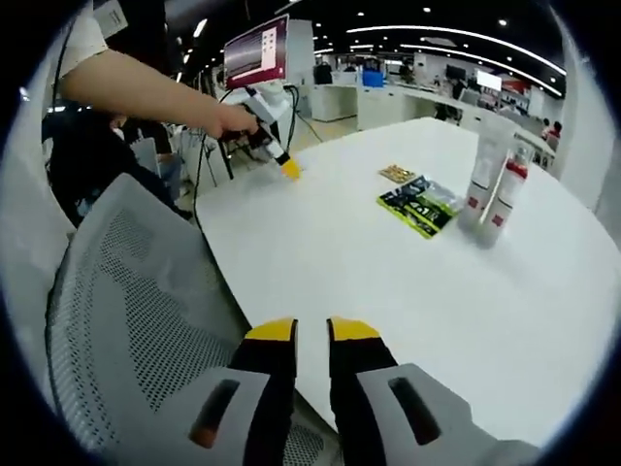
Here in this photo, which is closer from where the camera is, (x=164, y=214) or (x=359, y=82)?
(x=164, y=214)

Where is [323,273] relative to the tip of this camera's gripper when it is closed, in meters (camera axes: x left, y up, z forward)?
(-0.002, 0.001, 0.119)

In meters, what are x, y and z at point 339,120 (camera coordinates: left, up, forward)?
(-0.499, 2.036, 3.464)

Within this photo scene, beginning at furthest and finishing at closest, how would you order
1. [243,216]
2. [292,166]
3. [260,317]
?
1. [292,166]
2. [243,216]
3. [260,317]

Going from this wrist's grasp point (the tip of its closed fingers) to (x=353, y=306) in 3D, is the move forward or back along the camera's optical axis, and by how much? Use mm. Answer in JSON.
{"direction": "forward", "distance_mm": 82}

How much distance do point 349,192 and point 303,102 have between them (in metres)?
4.19

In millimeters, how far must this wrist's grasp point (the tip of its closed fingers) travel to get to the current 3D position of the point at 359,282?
114

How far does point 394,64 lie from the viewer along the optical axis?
381.5 centimetres

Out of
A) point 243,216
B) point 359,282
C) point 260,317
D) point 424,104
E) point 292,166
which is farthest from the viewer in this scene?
point 424,104

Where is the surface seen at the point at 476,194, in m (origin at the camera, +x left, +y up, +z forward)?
(-0.234, 0.049, 0.221)

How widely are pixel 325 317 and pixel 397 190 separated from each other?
26.9 centimetres

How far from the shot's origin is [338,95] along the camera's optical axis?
314.8 cm

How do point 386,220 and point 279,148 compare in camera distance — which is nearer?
point 386,220

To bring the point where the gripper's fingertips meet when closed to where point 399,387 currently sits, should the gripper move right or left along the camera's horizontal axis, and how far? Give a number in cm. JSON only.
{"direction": "right", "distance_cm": 1.9}

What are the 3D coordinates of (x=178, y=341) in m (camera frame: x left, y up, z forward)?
(0.120, -0.100, 0.133)

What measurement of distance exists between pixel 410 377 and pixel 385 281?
0.18 m

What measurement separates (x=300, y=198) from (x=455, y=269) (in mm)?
281

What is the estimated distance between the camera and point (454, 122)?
275.7 centimetres

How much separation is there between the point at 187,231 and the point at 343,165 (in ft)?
1.15

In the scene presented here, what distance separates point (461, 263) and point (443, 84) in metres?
3.89

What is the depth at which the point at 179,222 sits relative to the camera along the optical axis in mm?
290

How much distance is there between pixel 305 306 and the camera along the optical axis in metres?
0.22

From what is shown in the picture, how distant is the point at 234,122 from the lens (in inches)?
11.56

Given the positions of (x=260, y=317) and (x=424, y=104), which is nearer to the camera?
(x=260, y=317)

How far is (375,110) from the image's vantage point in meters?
2.46

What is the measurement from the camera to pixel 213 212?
0.37m

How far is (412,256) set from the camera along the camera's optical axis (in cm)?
24.8
